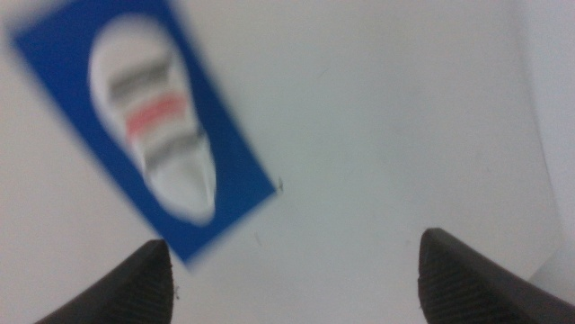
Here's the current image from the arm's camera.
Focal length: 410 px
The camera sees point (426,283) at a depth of 0.12 metres.
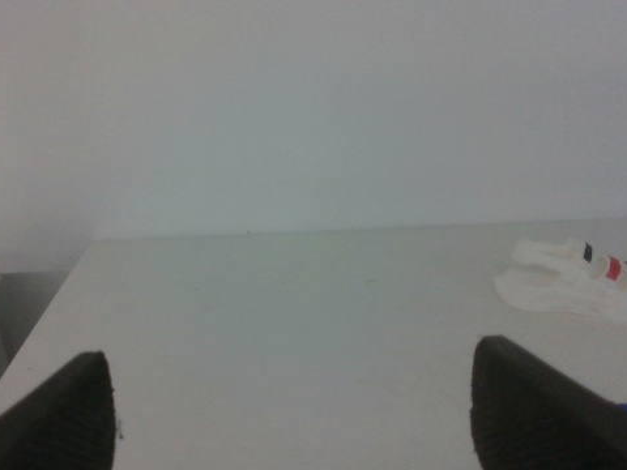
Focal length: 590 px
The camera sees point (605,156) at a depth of 0.64 metres.
